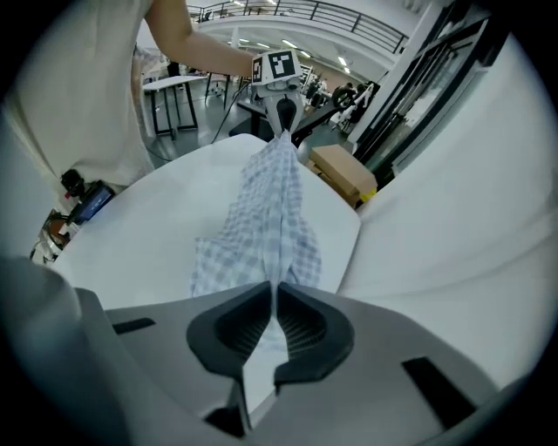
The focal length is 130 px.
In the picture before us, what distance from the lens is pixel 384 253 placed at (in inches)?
10.54

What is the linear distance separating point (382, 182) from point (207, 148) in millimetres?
1505

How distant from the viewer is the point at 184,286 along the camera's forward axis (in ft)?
0.689

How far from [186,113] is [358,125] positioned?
375.1cm

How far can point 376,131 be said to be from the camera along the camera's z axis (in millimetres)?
1766

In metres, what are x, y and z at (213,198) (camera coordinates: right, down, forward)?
(-0.161, -0.053, 0.318)

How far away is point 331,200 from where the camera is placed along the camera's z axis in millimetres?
449

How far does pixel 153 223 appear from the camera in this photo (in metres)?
0.241

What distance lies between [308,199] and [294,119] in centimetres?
23.6

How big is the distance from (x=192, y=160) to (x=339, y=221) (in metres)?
0.515

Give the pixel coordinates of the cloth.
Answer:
(267,218)

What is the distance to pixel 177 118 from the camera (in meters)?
1.593

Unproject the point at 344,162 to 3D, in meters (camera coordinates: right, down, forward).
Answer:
(0.305, -0.250, 0.519)

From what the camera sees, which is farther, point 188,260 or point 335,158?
point 335,158

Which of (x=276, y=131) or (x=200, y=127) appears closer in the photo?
(x=276, y=131)

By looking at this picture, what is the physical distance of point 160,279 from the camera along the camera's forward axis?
20.0 cm

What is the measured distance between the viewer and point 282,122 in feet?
0.878

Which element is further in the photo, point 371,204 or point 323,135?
point 323,135
